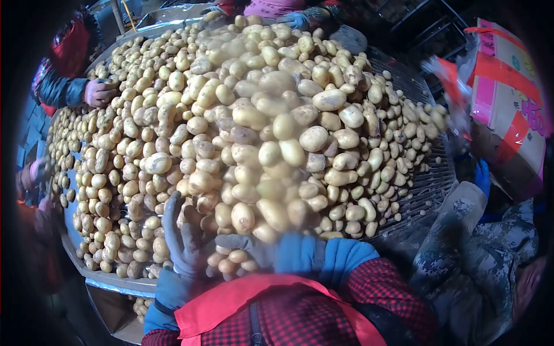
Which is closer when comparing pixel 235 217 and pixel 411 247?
pixel 235 217

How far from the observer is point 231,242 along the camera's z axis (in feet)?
0.978

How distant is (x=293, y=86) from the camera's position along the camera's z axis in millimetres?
335

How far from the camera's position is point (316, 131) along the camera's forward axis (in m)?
0.326

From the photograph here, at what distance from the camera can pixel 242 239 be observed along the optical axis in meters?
0.310

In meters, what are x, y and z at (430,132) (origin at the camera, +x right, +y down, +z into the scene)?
(0.524, -0.166, 0.475)

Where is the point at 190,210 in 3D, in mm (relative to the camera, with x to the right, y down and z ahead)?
(-209, 71, 343)

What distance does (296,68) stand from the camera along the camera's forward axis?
0.354m

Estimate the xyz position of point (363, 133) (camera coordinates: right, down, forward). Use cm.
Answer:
(19.7, -11.5, 41.6)

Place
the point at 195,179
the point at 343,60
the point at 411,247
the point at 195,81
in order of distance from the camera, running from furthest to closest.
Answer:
the point at 411,247 > the point at 343,60 > the point at 195,81 > the point at 195,179

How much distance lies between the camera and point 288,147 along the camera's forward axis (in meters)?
0.340

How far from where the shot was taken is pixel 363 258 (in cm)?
31.1

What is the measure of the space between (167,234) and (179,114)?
0.905 ft

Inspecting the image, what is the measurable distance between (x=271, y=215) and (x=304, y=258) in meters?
0.110

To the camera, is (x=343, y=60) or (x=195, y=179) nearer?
(x=195, y=179)

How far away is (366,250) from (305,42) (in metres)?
0.519

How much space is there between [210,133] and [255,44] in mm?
279

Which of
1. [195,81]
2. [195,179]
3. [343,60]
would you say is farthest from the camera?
[343,60]

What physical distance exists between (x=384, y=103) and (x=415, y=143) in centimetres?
23.9

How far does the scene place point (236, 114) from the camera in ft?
1.007

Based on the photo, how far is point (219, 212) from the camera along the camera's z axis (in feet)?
1.083

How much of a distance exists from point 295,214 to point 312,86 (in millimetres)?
269

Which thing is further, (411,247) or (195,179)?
(411,247)
